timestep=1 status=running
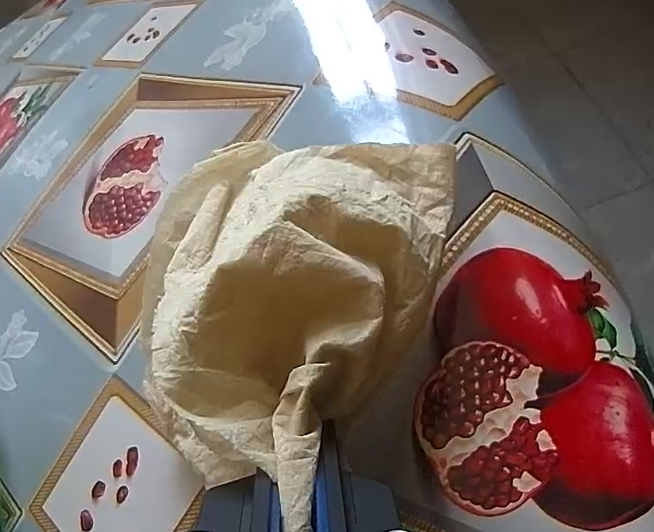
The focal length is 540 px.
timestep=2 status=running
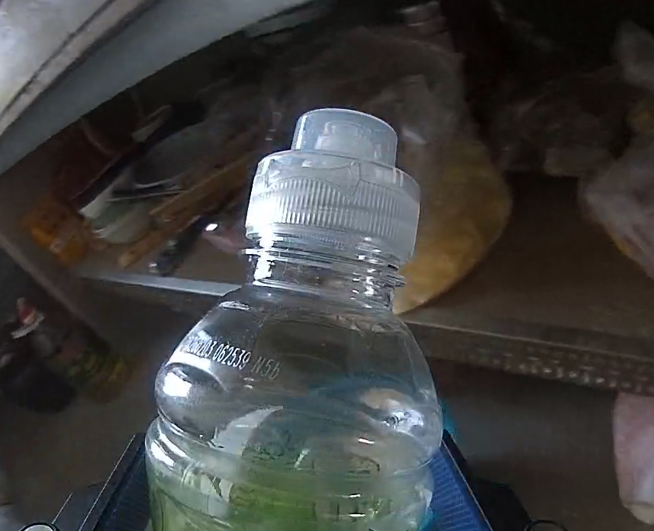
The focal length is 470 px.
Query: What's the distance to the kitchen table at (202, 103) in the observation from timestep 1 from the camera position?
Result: Maybe 23.6 cm.
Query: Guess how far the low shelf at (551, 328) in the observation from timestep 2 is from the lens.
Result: Somewhere near 37.2 cm.
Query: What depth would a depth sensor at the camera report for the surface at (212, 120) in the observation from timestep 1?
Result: Its depth is about 22.5 cm.
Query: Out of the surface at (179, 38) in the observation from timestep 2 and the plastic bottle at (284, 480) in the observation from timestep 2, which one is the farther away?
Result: the surface at (179, 38) in the observation from timestep 2
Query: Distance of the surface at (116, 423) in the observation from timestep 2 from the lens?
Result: Somewhere near 105.1 cm.
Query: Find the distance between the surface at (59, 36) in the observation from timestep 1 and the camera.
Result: About 38.6 cm.
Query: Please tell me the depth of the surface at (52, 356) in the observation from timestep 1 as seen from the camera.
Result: About 19.5 cm from the camera.
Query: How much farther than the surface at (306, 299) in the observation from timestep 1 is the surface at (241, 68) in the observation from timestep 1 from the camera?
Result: 13.4 cm, approximately.
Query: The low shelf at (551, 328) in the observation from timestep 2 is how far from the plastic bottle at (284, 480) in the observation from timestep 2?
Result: The distance is about 35.6 cm.
